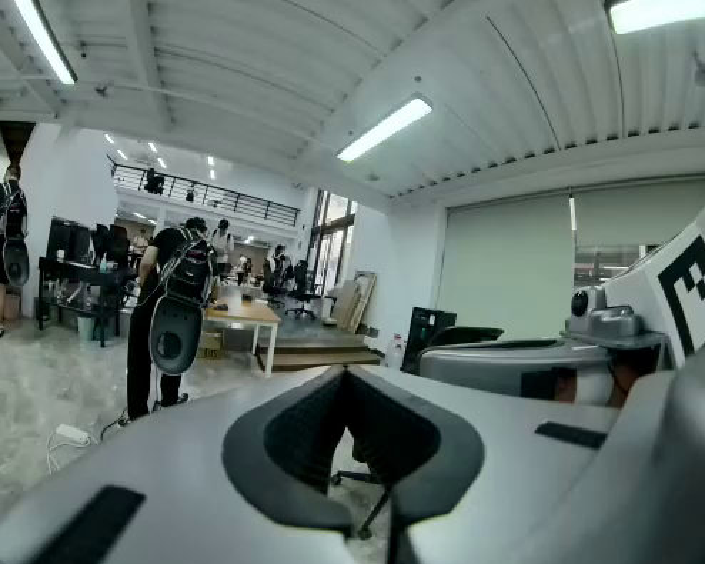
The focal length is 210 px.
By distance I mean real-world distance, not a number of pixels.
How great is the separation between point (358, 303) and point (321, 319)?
2.853ft

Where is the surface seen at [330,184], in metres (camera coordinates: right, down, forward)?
(-0.339, -1.521, 3.160)

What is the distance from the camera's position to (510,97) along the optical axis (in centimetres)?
117.1

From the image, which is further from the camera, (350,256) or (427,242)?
(350,256)

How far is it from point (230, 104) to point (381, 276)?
11.052 ft

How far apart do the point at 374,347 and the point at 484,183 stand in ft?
10.063

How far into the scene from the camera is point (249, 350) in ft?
9.230

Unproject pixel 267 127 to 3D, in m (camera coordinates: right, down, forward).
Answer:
(-0.992, -1.809, 2.060)

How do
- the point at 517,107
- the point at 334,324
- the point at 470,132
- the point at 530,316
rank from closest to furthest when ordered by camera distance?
the point at 517,107
the point at 470,132
the point at 530,316
the point at 334,324

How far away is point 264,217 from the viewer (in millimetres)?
7356

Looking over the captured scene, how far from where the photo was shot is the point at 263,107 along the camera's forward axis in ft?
5.623

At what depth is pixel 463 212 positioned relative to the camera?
9.447 feet

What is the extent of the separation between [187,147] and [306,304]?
12.473 feet

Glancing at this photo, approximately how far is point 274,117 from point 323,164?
1.116 m

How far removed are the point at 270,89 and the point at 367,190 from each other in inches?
91.48

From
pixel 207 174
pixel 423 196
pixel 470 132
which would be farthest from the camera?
pixel 207 174

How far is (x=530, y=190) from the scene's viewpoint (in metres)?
2.080

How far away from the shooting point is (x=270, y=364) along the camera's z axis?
81.00 inches

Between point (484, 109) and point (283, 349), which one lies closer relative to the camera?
point (484, 109)

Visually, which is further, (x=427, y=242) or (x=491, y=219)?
(x=427, y=242)

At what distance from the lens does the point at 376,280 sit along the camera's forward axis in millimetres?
4023

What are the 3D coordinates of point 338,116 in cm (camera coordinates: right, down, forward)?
(-11.5, -160.2, 174.3)

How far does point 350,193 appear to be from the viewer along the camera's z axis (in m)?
3.376
